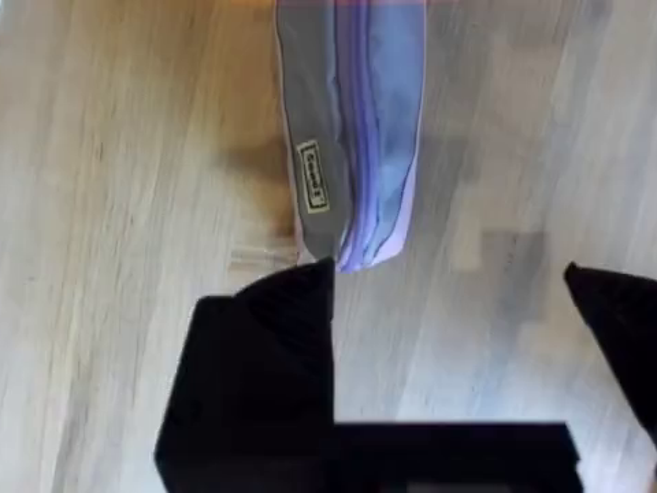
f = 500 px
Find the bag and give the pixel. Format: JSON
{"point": [355, 130]}

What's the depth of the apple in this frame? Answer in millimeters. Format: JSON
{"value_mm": null}

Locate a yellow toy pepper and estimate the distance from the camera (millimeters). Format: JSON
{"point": null, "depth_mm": null}

